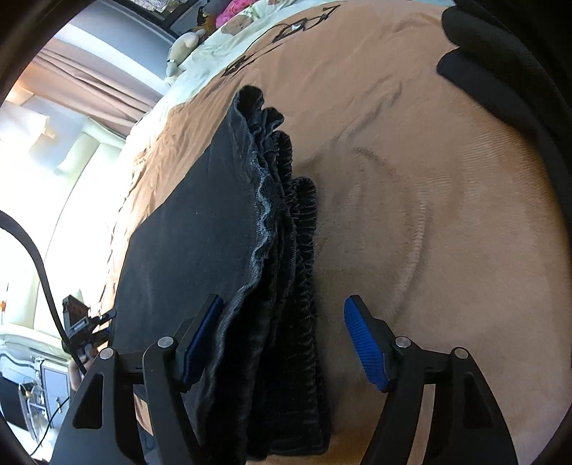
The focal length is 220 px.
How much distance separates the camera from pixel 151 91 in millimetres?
1021

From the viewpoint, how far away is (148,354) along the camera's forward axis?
0.060 metres

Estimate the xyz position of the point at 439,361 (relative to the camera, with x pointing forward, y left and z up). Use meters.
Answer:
(0.058, -0.056, -0.042)

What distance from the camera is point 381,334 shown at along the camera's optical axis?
0.248ft

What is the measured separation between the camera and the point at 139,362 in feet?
0.201

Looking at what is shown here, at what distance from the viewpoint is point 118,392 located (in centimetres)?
4.5

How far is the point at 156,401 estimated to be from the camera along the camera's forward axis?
1.66 inches

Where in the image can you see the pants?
(282, 222)

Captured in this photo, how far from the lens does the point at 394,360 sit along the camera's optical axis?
63 mm

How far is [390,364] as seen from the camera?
0.061 m
